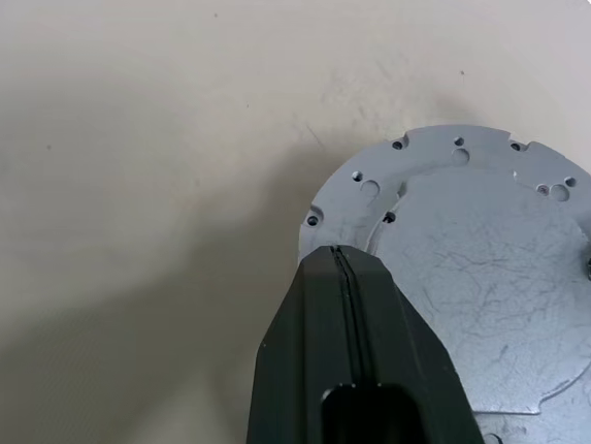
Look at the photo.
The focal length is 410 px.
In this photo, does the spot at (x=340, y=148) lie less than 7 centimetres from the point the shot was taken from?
no
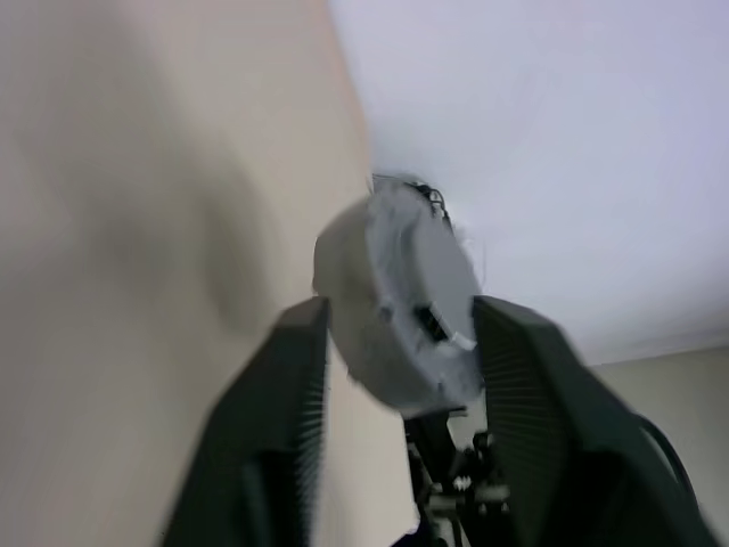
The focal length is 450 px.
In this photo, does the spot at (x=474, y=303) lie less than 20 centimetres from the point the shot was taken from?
yes
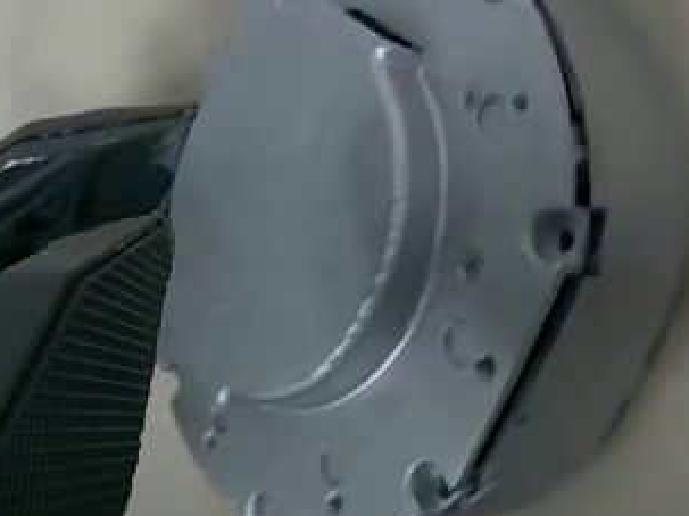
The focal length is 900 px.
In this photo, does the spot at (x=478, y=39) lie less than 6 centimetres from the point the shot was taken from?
no
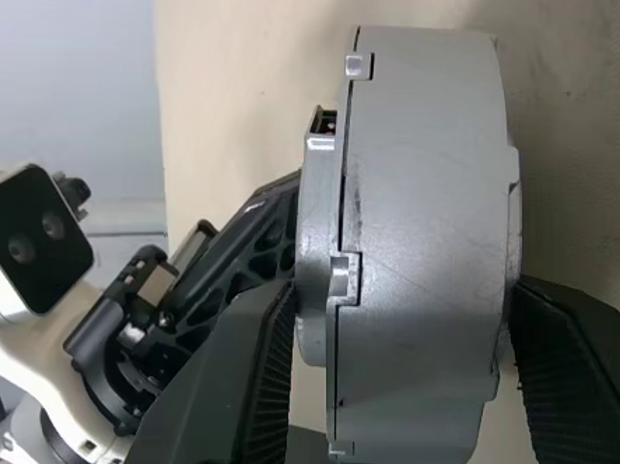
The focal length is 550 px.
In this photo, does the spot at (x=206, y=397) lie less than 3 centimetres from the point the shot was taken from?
no
